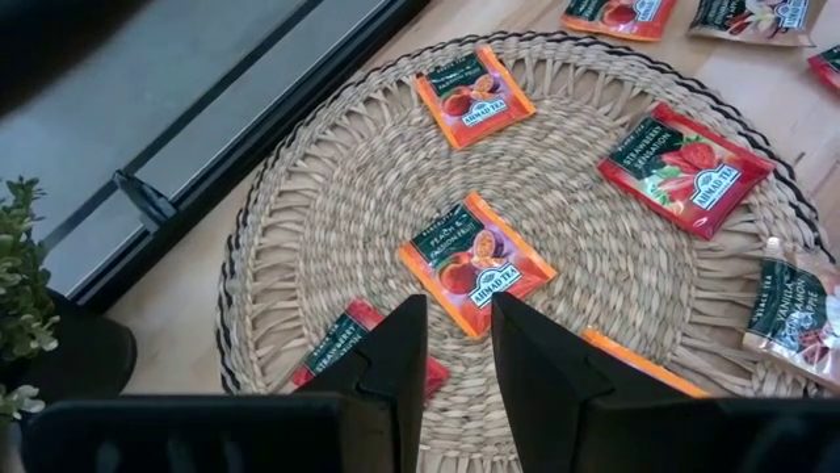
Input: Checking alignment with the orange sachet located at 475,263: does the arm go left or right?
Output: right
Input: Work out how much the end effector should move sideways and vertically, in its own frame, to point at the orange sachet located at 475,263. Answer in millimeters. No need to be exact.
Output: 21 right; 45 down
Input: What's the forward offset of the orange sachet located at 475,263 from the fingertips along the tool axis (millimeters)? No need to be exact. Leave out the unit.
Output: 141
